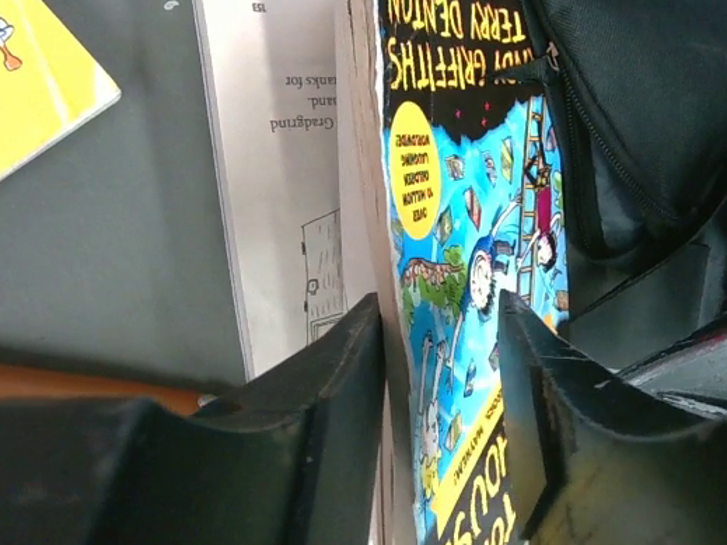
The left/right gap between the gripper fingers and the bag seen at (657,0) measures 8.9 cm to the right.
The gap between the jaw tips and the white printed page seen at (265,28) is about 10.1 cm.
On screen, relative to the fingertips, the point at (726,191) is higher.
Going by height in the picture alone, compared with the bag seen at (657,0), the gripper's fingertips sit lower.
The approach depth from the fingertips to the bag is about 13.9 cm.
